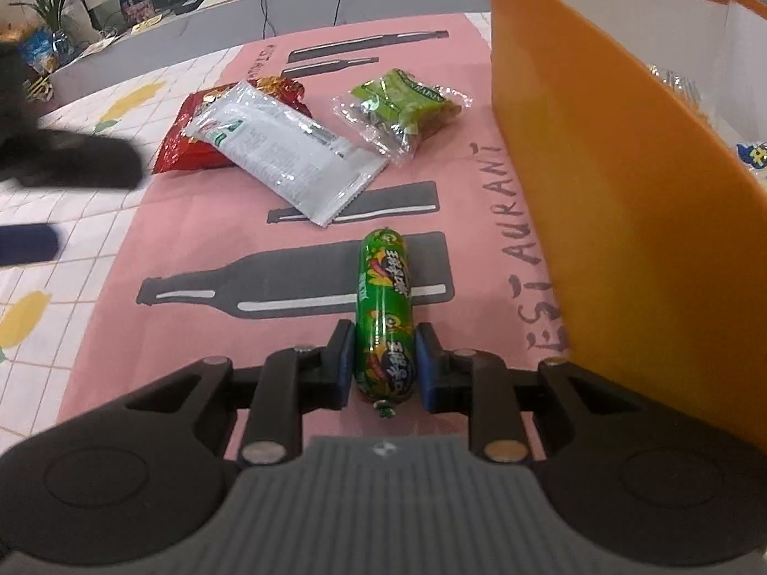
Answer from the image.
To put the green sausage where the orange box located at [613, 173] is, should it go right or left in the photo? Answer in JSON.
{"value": "right"}
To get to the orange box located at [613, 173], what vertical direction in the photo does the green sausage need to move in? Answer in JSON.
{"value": "up"}
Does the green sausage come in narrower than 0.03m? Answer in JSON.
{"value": true}
